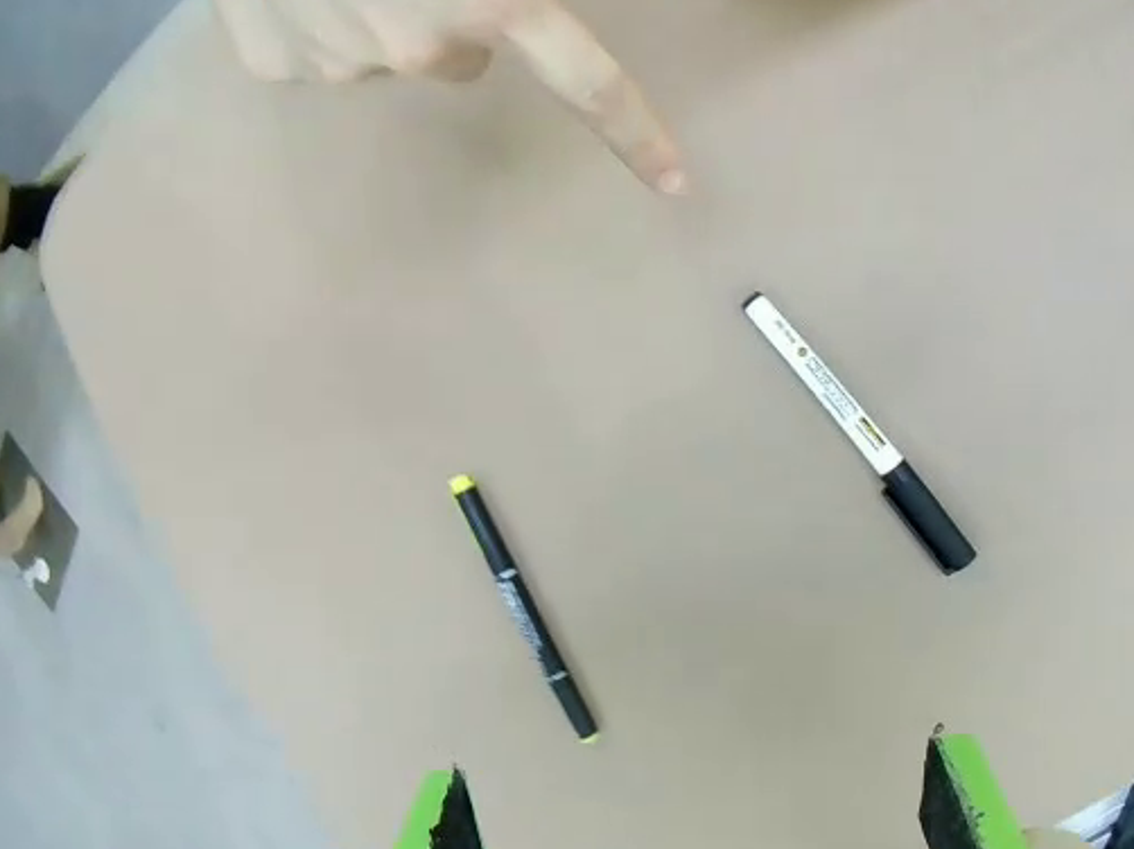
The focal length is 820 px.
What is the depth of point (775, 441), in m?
0.327
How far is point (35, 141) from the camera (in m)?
1.453
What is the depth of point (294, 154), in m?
0.354
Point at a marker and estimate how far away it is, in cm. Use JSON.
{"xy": [904, 488], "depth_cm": 31.1}
